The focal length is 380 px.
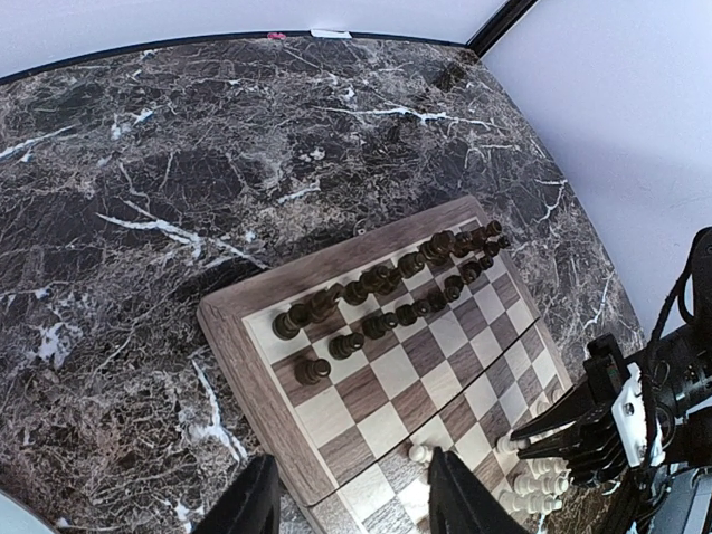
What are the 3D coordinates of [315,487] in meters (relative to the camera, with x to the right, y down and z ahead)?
(-0.023, 0.133, 0.204)

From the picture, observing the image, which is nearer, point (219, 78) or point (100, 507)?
point (100, 507)

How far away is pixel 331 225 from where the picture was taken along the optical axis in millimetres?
313

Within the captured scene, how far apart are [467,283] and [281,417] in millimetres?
174

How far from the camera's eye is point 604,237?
60.5cm

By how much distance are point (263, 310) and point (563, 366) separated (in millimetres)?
309

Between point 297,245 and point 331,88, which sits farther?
point 331,88

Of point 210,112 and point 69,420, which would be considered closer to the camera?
point 69,420

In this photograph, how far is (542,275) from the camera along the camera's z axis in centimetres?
43.4

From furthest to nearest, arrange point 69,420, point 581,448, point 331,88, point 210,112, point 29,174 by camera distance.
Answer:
point 331,88, point 210,112, point 29,174, point 69,420, point 581,448

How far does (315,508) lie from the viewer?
0.198 metres

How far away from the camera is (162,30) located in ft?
1.026

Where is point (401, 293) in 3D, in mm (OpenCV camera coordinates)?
(35, 20, 288)

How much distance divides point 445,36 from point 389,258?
531mm

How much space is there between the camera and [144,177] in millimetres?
251

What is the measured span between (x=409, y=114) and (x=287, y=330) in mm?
314

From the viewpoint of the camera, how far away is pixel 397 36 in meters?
0.534

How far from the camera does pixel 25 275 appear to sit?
0.185 m

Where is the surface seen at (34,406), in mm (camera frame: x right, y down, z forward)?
(-193, 84, 163)

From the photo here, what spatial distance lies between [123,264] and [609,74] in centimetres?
73.8

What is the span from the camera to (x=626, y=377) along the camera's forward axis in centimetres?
20.1

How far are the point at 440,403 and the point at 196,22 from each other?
43.5cm

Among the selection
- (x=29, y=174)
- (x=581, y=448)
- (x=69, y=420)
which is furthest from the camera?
(x=29, y=174)
